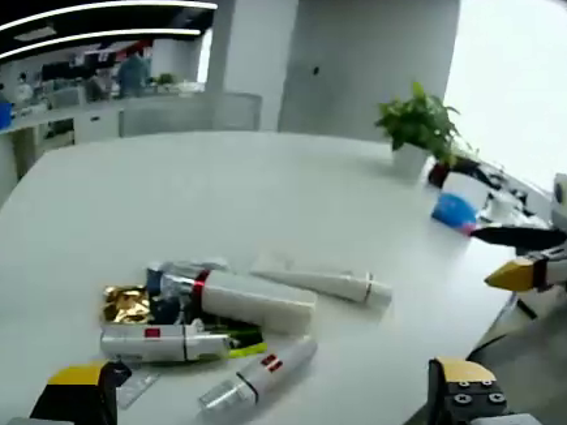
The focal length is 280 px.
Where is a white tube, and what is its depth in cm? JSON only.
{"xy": [359, 287], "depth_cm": 32.7}
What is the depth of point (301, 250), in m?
0.425
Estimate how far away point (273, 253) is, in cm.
40.9
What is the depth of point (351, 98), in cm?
257.8
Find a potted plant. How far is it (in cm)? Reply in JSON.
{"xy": [420, 128], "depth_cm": 80.9}
